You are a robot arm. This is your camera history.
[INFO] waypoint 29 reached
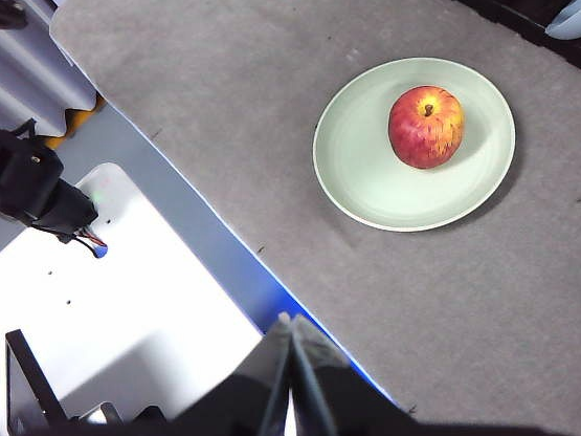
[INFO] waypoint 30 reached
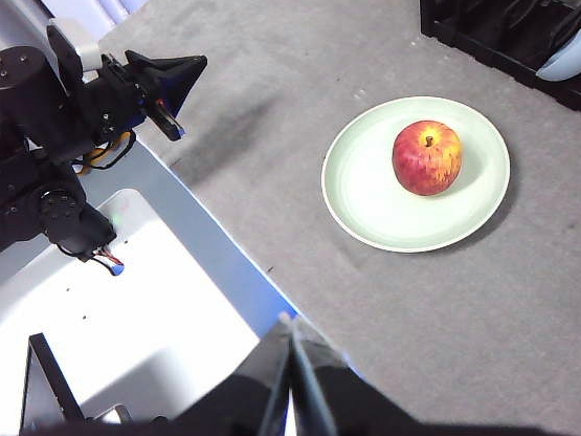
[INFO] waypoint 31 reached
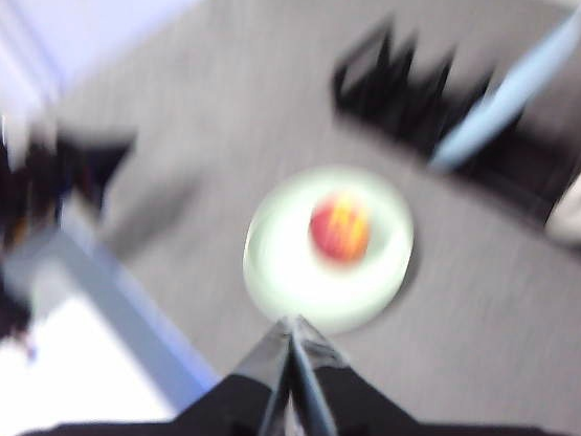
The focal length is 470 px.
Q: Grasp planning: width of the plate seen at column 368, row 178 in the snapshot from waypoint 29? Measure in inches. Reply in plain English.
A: From the image, the width of the plate seen at column 368, row 178 in the snapshot from waypoint 29 is estimated at 7.9 inches.
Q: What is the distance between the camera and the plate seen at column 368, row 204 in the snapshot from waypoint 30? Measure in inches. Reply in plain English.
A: The range from the camera to the plate seen at column 368, row 204 in the snapshot from waypoint 30 is 21.3 inches.
